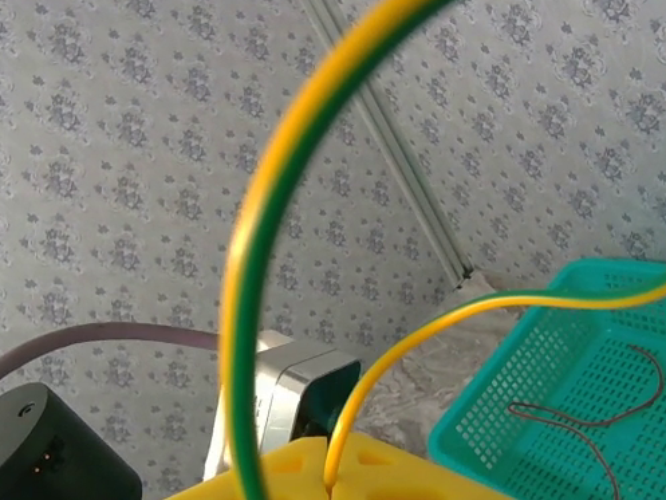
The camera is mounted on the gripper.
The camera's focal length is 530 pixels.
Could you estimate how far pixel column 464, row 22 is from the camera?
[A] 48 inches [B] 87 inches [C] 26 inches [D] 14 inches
[C]
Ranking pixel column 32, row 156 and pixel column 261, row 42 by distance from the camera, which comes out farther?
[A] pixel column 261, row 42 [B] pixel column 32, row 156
[A]
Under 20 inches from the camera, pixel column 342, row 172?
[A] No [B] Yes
[A]
